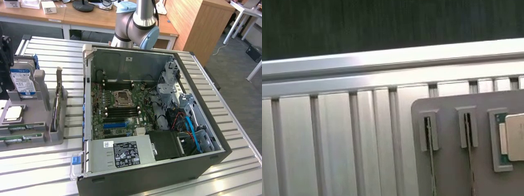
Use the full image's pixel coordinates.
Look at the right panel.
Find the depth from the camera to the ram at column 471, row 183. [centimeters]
~29.8 cm.
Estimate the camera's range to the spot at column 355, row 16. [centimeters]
~123.1 cm.
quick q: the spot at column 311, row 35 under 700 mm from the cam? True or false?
False.
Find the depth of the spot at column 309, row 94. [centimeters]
~34.4 cm.
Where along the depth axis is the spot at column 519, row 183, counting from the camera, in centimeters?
~29.0 cm.
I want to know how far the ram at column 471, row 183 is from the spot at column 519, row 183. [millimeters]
~46 mm.
